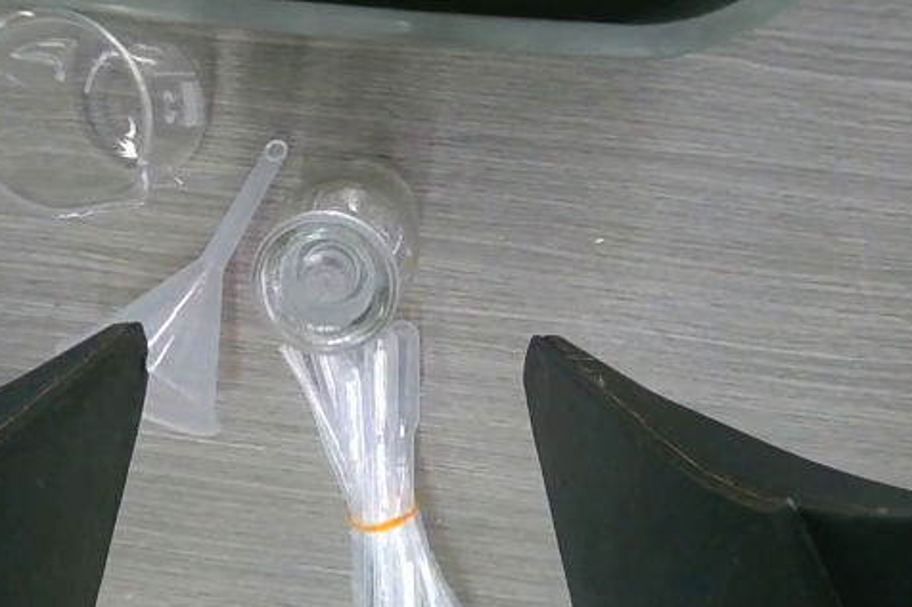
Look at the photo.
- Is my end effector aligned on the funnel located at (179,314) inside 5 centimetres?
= nope
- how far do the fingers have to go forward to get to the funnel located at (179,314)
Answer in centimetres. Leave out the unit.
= 8.0
